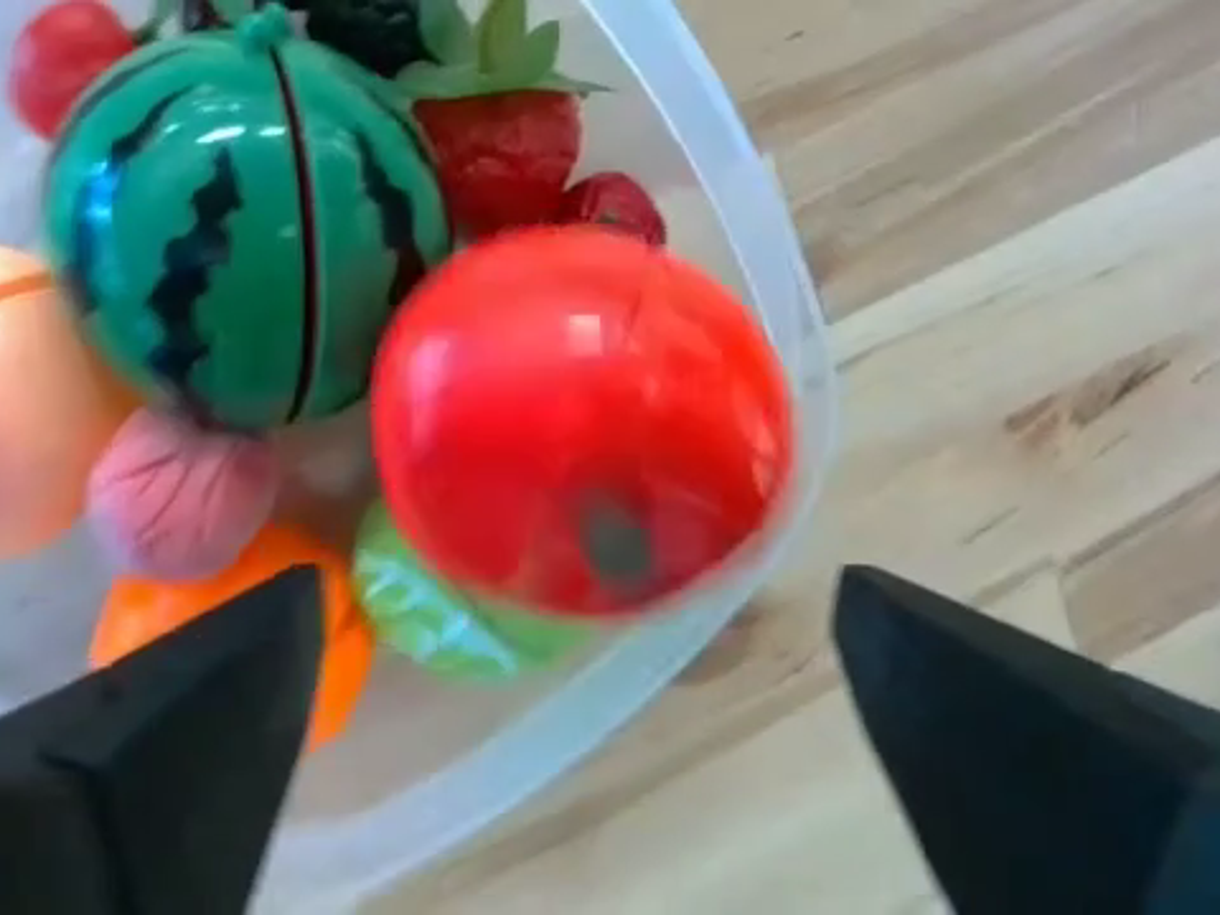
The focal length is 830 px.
Q: If this photo were flipped top-to-bottom, on which side would the green striped melon appear, left or right?
Options: left | right
A: left
Q: Suppose someone exchanges the positions of the green striped melon and the round red fruit seen at column 583, row 420; where would the green striped melon sit relative to the round red fruit seen at column 583, row 420 in the photo, right or left?
Options: right | left
A: right
